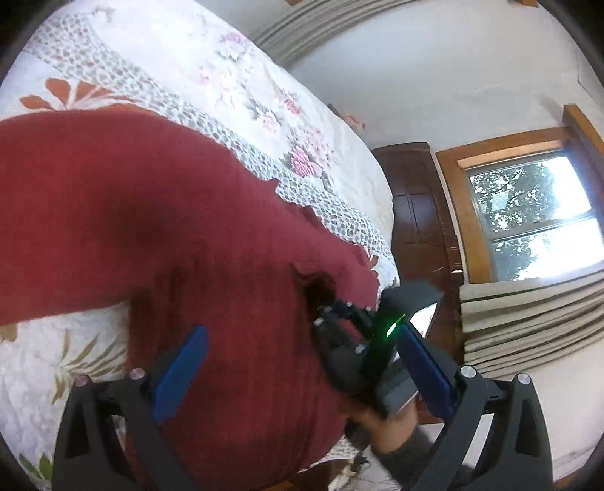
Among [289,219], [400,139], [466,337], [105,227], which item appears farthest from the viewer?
[400,139]

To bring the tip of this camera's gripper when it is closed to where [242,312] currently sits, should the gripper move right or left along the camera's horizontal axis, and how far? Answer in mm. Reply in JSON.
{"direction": "left", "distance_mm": 62}

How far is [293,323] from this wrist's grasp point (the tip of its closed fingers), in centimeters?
16.3

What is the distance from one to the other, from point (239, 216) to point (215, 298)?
9.8cm

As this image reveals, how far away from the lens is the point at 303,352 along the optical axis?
0.950 feet

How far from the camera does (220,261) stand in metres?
0.228

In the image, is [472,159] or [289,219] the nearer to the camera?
[289,219]

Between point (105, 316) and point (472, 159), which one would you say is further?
point (472, 159)

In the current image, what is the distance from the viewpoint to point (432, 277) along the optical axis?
3.912ft

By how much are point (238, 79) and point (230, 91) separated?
3.89 inches

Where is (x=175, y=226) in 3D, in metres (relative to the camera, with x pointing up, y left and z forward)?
(0.029, 0.118, 0.194)

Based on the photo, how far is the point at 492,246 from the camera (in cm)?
113.9

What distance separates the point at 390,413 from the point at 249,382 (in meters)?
0.160

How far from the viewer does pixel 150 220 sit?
0.173m

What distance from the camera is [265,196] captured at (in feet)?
1.065

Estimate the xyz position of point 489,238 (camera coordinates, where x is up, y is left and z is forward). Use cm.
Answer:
(12.2, -124.9, 116.2)

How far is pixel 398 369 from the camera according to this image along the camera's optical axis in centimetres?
20.9

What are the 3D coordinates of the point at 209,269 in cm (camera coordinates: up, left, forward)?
(-1.2, 9.1, 21.7)

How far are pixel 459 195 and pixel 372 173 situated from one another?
697mm

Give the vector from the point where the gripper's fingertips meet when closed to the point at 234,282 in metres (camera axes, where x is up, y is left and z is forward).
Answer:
(0.008, 0.070, 0.105)

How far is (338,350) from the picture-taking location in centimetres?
24.4

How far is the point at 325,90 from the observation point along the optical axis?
1607mm

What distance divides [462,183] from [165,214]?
1.742 meters

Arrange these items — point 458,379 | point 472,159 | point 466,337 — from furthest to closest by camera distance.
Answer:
point 472,159 > point 466,337 > point 458,379

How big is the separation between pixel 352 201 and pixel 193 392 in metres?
0.963

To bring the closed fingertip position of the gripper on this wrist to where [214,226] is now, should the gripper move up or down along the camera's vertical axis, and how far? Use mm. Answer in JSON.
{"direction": "up", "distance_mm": 67}

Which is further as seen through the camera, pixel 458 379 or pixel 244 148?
pixel 244 148
